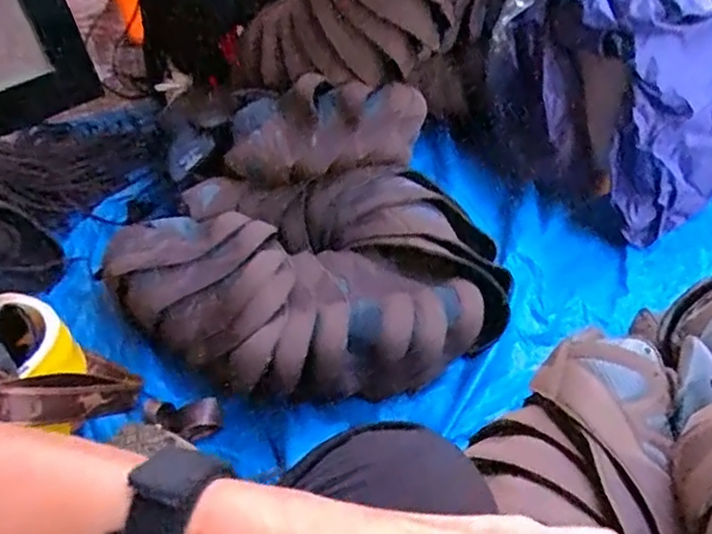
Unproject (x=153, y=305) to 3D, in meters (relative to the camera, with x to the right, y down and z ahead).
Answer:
(-0.253, 0.048, 0.829)

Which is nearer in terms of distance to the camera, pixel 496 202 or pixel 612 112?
pixel 612 112

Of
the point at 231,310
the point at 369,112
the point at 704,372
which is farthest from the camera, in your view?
the point at 369,112

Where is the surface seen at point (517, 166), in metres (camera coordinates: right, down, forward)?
(0.257, -0.161, 1.063)

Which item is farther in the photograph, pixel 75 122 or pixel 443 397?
pixel 75 122

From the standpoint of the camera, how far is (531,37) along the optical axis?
995 millimetres

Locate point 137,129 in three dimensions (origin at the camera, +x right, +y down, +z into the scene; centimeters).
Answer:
(-38.4, -24.3, 117.0)

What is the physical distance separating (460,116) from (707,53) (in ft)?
1.26

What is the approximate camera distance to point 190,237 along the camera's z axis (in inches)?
32.52

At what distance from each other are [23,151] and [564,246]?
0.86 m

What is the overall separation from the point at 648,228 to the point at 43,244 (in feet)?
2.85

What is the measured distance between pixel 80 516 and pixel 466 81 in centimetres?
101.1

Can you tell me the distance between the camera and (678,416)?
450mm

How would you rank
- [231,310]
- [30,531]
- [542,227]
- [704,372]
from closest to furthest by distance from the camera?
1. [30,531]
2. [704,372]
3. [231,310]
4. [542,227]

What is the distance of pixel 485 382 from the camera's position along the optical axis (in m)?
0.82

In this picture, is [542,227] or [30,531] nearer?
[30,531]

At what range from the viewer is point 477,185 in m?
1.11

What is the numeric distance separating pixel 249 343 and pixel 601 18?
1.987 feet

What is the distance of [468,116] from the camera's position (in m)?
1.12

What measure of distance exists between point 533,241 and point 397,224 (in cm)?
25.2

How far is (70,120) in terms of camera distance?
1125mm

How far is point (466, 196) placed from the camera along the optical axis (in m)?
1.12

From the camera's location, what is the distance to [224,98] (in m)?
0.97
